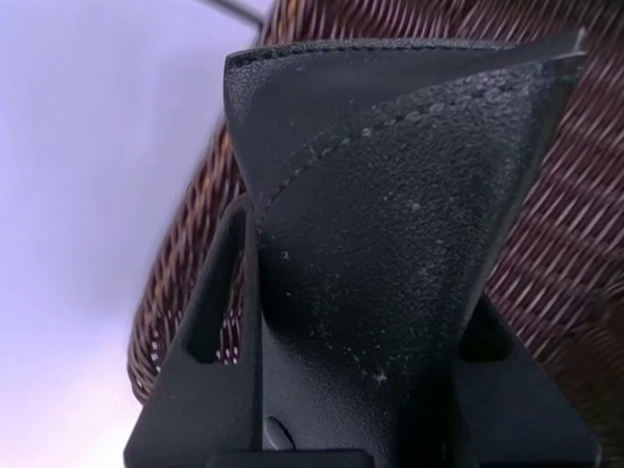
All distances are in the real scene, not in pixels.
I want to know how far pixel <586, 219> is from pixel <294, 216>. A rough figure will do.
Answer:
19 cm
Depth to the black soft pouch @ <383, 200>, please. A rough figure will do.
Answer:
7 cm
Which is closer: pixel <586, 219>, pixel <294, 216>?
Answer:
pixel <294, 216>
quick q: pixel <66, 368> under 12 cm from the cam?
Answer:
no
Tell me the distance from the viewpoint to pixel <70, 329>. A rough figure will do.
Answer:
24 cm
